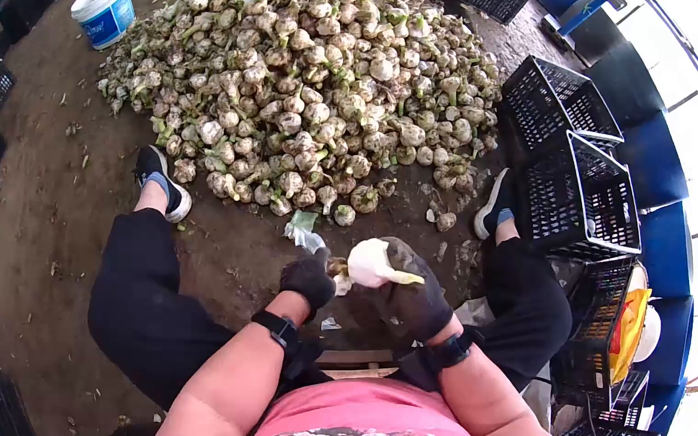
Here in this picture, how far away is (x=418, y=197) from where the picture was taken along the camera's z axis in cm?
74.0

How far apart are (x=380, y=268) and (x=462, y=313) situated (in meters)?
0.466

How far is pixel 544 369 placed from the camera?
54.2 cm

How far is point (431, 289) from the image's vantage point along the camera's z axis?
0.323 metres

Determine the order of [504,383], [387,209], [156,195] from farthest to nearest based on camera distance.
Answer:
1. [387,209]
2. [156,195]
3. [504,383]

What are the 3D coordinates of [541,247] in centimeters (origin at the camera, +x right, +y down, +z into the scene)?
(48.0, 6.9, 58.8)

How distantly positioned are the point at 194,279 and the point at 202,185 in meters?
0.229

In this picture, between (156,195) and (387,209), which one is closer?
(156,195)

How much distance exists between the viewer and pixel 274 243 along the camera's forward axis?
0.638 m

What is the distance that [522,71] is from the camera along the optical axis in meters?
0.691

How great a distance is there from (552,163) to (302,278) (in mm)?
721

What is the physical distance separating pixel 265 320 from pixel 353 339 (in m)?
0.362

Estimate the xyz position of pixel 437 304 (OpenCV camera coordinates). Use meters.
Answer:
(0.107, 0.105, 0.320)

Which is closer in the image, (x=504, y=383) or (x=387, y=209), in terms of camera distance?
(x=504, y=383)

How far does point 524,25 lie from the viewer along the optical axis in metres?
1.147

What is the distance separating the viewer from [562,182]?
1.895ft

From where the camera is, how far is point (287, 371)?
0.329 m

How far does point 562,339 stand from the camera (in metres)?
0.376

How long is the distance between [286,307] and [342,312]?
31.9 centimetres

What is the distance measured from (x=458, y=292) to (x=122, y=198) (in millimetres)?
941

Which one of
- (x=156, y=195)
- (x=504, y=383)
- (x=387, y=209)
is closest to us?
(x=504, y=383)

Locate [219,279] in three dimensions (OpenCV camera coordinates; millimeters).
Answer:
(-296, 139, 590)

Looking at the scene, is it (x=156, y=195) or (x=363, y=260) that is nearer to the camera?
(x=363, y=260)
